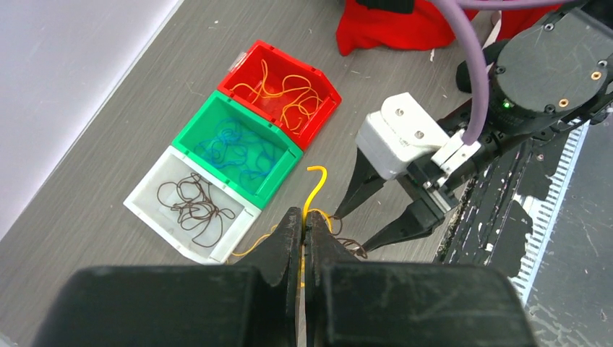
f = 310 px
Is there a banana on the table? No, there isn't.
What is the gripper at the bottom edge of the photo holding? It is holding a yellow cord between its black fingers.
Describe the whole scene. Three small open bins, one red, one green and one white, sit in a row on a gray wood-grain surface with cords inside them. Black gripper fingers at the bottom edge hold a yellow cord, and another robot arm with a white and black gripper reaches in from the right. Some red material is visible at the top.
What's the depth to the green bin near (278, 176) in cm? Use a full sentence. From where the picture was taken, the green bin near (278, 176) is about 52.3 centimetres away.
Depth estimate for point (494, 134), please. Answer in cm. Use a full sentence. Point (494, 134) lies at roughly 23.9 centimetres from the camera.
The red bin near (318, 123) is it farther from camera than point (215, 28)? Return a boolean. False
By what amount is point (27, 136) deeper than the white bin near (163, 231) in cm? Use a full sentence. Point (27, 136) is farther from the camera than the white bin near (163, 231) by 8.7 centimetres.
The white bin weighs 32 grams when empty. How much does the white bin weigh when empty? 32 grams
